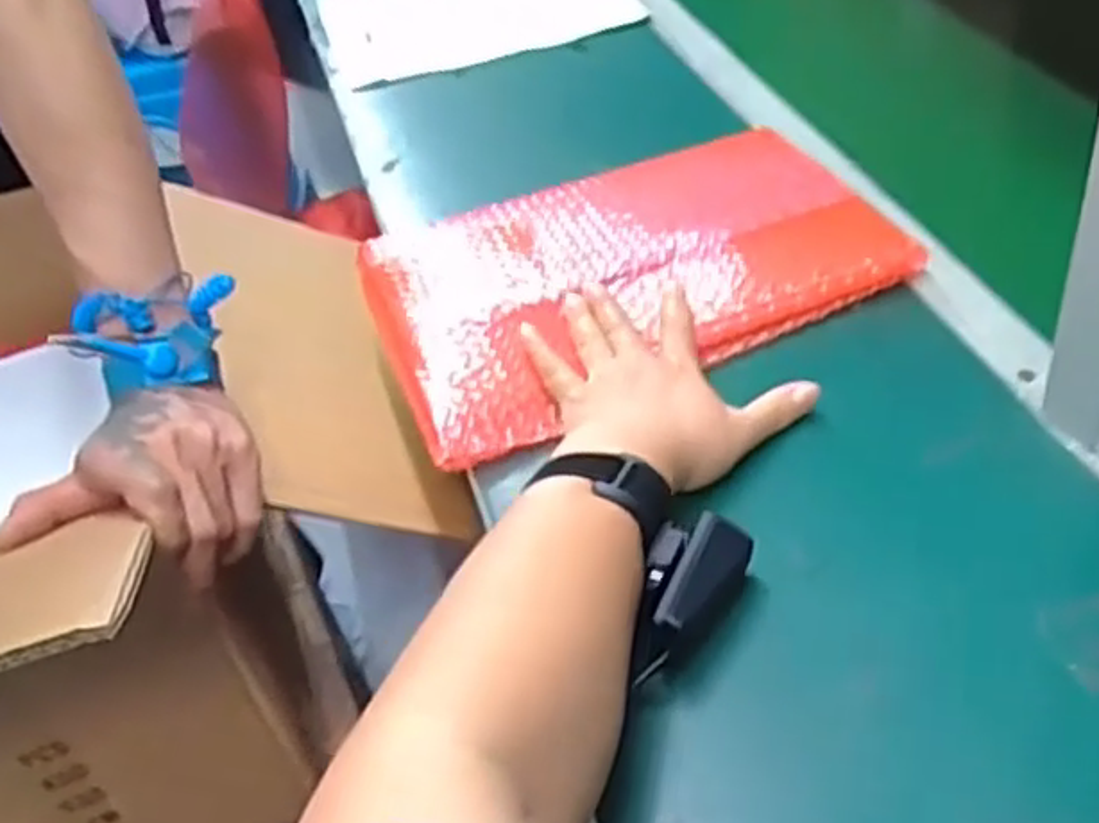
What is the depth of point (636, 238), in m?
0.670
